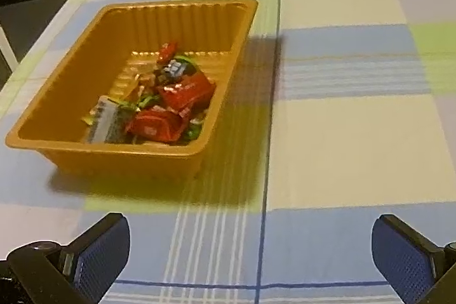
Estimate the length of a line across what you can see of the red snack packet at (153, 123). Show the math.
Real size ≈ 5.3 cm
Edges: (133, 116), (182, 134)
Apparent size = √((182 − 133)² + (134 − 116)²) = 52 px
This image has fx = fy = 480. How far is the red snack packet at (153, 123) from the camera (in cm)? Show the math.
Depth = focal length × real size ÷ apparent size = 480 × 5.3 ÷ 52 = 48.9 cm
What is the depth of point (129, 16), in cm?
60.4
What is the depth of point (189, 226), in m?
0.402
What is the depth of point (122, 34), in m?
0.613
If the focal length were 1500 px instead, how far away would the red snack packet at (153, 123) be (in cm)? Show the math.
Depth = focal length × real size ÷ apparent size = 1500 × 5.3 ÷ 52 = 152.9 cm
